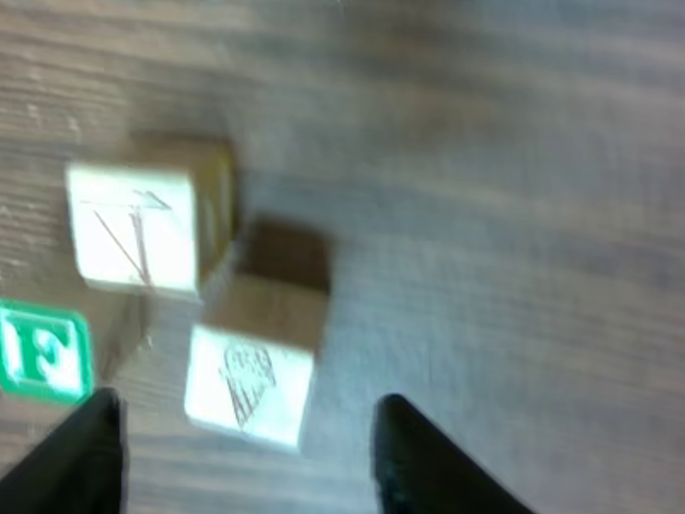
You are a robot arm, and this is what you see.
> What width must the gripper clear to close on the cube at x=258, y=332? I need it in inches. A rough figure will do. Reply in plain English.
Maybe 1 in.
